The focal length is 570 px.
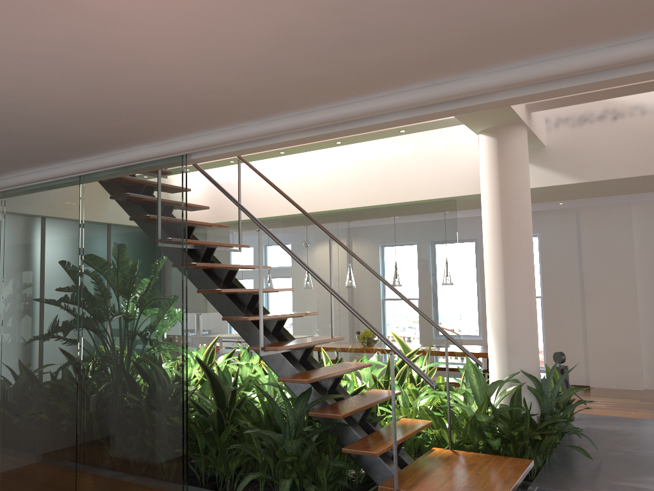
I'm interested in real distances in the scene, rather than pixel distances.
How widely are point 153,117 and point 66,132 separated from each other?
553 mm

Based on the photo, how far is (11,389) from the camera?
397 centimetres

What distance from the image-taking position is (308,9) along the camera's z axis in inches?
68.6

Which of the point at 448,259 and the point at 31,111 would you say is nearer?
the point at 31,111

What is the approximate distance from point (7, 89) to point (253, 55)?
1.09 metres

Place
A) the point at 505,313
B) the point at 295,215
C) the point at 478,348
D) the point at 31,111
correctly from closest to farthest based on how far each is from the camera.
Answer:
the point at 31,111 → the point at 505,313 → the point at 295,215 → the point at 478,348

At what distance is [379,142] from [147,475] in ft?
11.0

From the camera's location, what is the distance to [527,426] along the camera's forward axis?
3344mm

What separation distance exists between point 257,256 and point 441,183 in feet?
7.16

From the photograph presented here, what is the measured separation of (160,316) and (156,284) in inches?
7.2

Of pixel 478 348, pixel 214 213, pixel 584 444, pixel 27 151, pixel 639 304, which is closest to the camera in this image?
pixel 27 151

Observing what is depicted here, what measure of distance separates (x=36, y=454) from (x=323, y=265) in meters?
2.90

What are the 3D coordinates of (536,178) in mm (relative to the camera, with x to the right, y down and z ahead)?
(1656, -532, 4471)

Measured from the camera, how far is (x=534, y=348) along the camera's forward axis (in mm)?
3722

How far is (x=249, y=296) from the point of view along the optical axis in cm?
367

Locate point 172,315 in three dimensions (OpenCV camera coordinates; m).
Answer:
(-0.87, 0.40, 3.21)

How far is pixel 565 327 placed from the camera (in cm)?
869

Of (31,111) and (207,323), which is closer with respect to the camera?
(31,111)

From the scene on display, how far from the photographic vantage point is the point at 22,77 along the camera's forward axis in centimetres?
221

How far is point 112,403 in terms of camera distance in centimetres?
343

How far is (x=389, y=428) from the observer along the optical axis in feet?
10.7

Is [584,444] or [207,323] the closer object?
[584,444]

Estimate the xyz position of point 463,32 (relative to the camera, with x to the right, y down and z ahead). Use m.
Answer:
(0.46, -0.72, 1.92)
